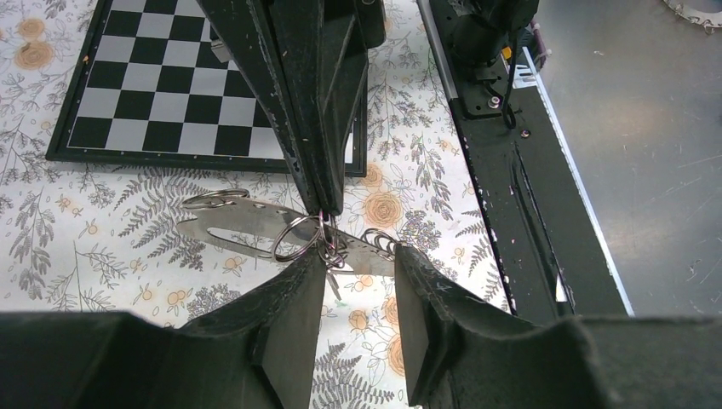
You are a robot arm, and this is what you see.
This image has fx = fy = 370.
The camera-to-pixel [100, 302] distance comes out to thirty-four centimetres.
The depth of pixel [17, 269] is thirty-four centimetres.
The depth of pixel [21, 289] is thirty-three centimetres.
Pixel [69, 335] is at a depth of three centimetres.
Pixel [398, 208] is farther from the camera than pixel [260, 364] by thirty-four centimetres.
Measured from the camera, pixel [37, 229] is thirty-five centimetres away.
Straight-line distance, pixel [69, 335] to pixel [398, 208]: thirty-seven centimetres.
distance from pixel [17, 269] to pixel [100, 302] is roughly eight centimetres
